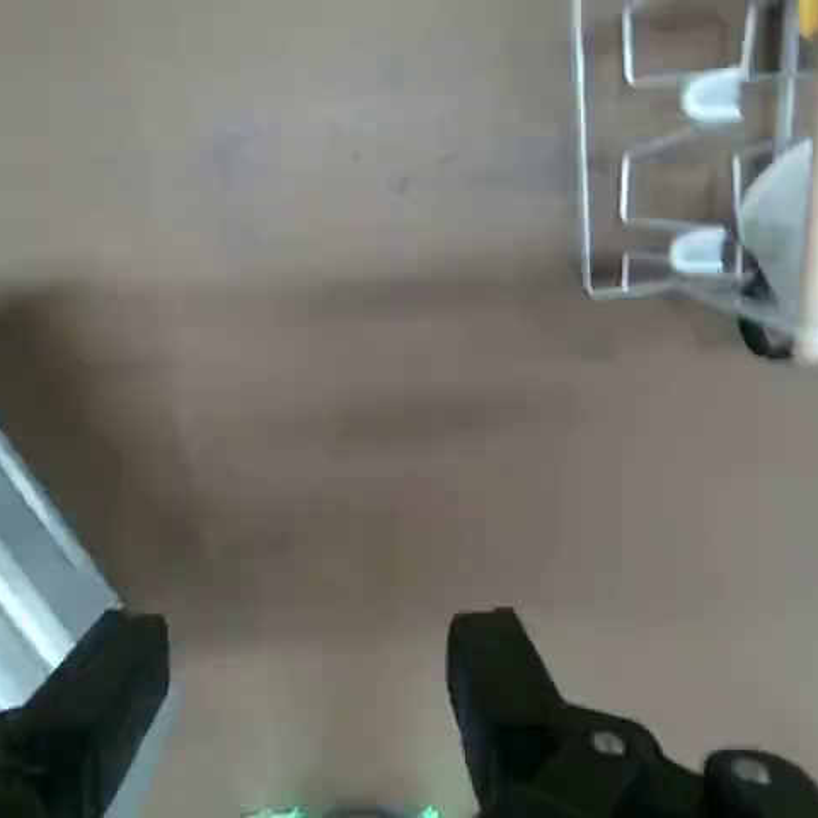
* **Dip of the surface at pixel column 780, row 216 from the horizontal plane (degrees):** 88°
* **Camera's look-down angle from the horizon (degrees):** 71°
